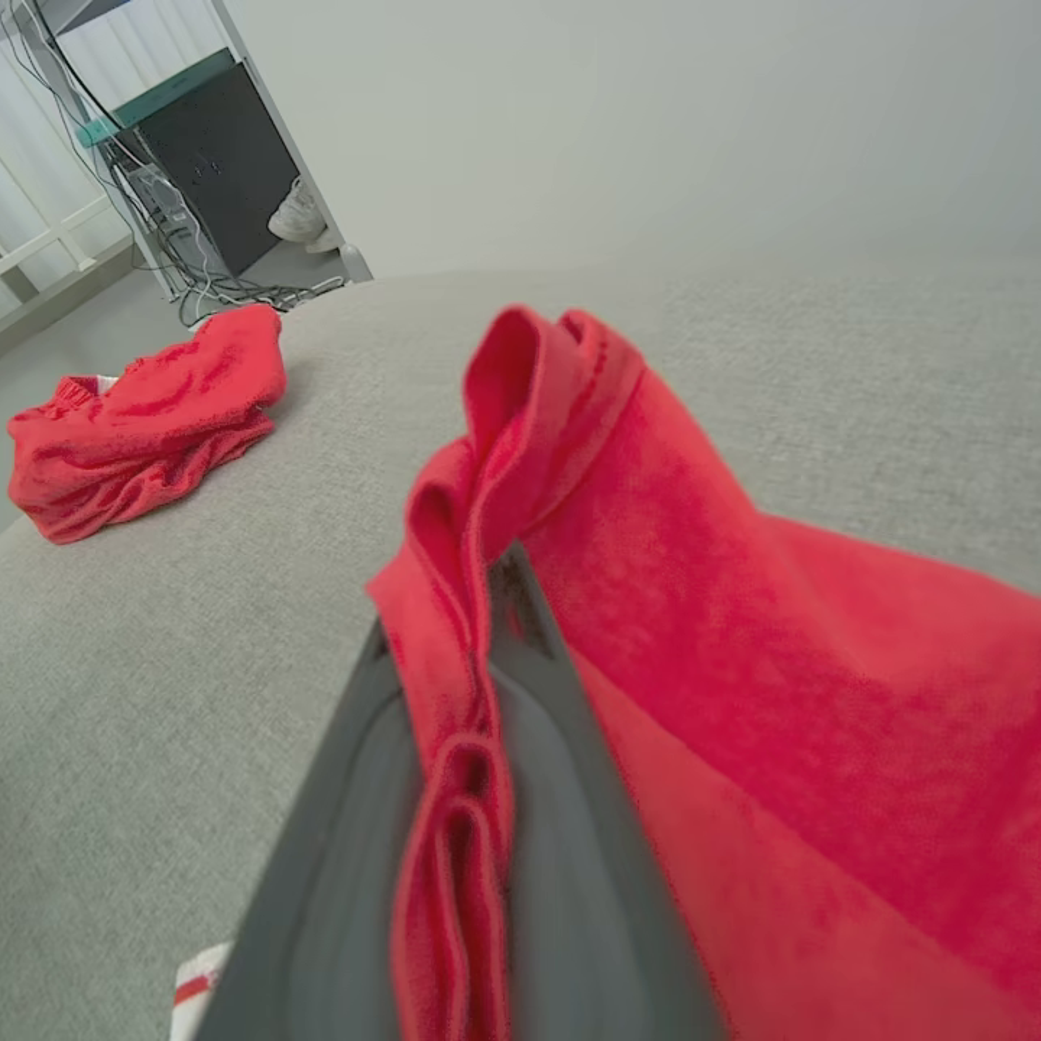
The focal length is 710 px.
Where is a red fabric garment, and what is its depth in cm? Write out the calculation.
Position in the image: (120, 450)
Edges: (8, 486), (283, 371)
Size in pixels = √((283 - 8)² + (486 - 371)²) = 298 px
True size ≈ 15.1 cm
Distance = focal length × true size / size in pixels = 710 × 15.1 / 298 = 36.0 cm
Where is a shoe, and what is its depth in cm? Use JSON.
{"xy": [294, 221], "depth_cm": 180.6}
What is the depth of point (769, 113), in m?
0.54
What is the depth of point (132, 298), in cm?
250.1
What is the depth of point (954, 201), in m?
0.50
